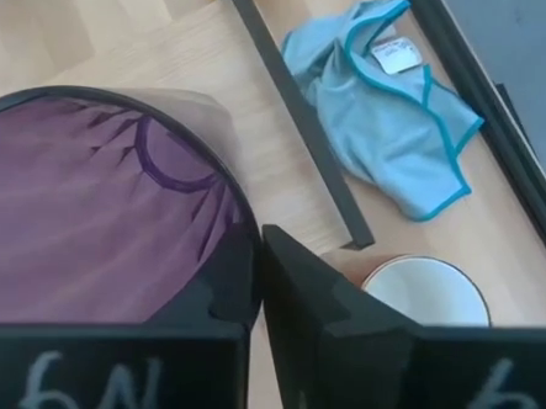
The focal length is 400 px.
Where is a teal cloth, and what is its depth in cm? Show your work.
Position in the image: (401, 126)
Opposite edges: (332, 16), (451, 203)
Size in the image = sqrt((451 - 332)^2 + (203 - 16)^2) = 222 px
Physical size: about 22.9 cm
Depth = focal length * physical size / size in the image = 400 * 22.9 / 222 = 41.3 cm
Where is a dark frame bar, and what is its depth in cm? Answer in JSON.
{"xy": [285, 84], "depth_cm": 25.6}
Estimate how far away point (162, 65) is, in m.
0.293
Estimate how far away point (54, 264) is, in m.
0.135
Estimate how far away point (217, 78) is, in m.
0.288
